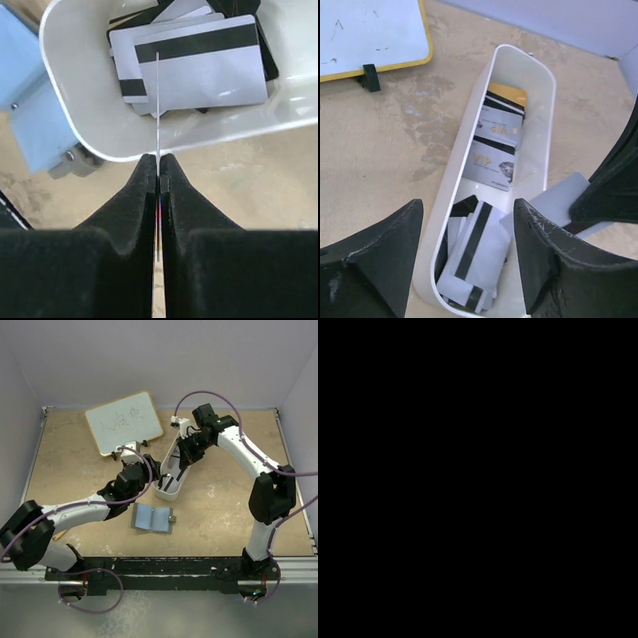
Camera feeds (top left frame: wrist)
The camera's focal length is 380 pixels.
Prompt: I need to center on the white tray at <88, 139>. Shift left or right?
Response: left

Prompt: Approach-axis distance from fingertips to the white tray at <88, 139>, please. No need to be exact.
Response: Approximately 0.06 meters.

